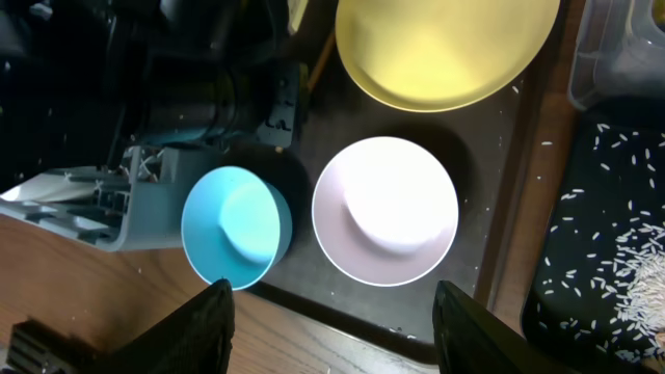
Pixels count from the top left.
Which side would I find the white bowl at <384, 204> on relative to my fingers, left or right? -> right
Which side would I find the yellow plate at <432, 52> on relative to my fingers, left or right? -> right
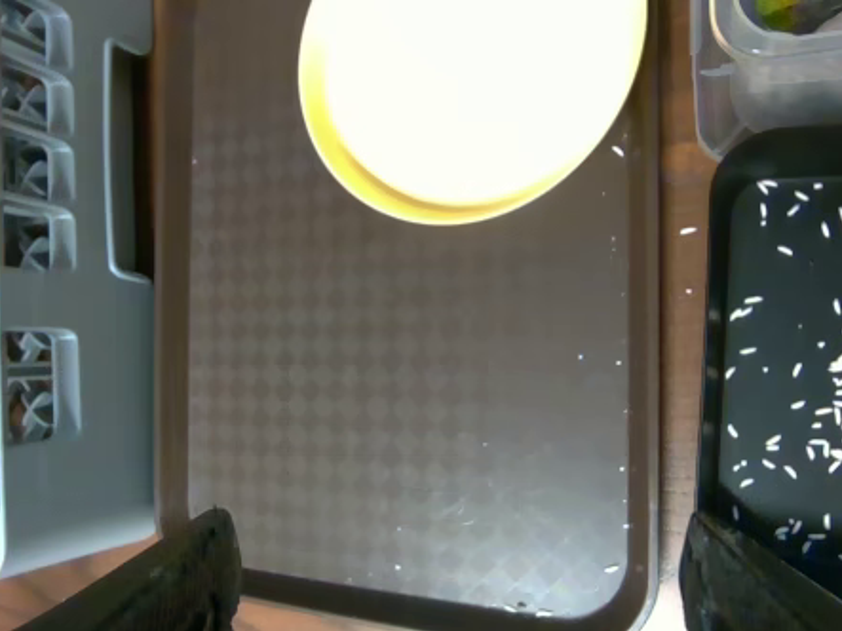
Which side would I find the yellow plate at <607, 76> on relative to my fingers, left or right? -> right
